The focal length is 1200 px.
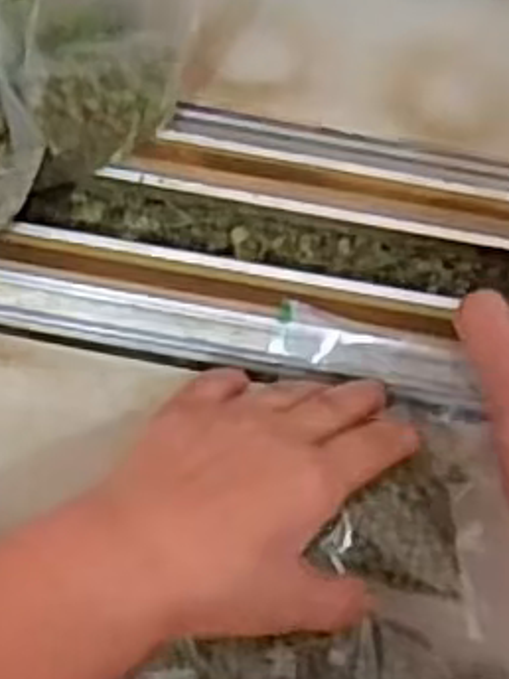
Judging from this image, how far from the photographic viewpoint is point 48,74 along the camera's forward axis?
1.505ft

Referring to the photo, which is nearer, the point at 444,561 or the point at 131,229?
the point at 444,561

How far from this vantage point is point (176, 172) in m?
0.539

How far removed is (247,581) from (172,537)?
0.035m

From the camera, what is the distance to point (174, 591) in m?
0.390

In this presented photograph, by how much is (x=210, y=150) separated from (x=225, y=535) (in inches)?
7.96

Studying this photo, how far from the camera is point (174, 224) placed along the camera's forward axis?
0.561m

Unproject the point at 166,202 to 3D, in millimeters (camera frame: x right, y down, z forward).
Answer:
(-41, -65, 562)

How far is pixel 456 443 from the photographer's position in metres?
0.518

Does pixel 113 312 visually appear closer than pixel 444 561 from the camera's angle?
No

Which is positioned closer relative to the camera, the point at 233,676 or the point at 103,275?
the point at 233,676

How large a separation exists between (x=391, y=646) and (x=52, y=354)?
0.184m

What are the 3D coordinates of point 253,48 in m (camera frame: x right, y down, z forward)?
(0.000, -0.139, 0.565)

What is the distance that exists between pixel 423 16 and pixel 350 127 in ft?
0.212

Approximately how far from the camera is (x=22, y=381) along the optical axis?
1.703 feet

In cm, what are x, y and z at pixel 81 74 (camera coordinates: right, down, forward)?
(-6.9, -10.6, 47.2)

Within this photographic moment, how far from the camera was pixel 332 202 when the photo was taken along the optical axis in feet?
1.827

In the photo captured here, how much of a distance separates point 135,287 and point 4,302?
59 mm

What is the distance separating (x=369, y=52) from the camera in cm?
57.1

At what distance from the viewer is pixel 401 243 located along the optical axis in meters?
0.558

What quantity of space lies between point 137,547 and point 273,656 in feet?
0.368
